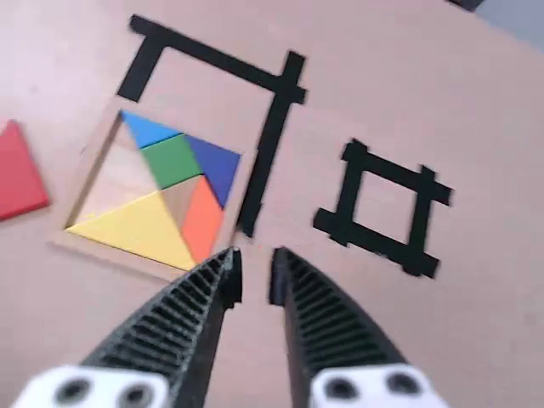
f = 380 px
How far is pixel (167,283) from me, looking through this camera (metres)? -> 0.270
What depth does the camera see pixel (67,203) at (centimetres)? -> 27.0
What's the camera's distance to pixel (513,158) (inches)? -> 14.5
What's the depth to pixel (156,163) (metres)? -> 0.286
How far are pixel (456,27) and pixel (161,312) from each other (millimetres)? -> 417
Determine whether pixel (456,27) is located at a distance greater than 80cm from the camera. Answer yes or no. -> No
